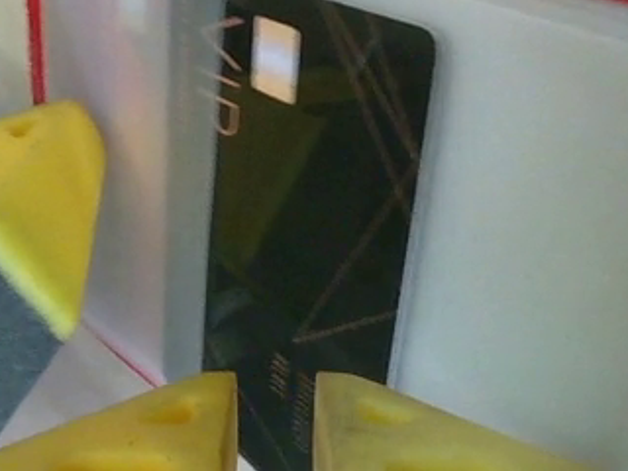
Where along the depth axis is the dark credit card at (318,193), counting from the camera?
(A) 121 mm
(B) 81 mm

(A) 121 mm

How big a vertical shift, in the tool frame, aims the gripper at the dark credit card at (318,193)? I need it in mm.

10 mm up.

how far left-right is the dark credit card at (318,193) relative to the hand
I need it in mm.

7 mm right.

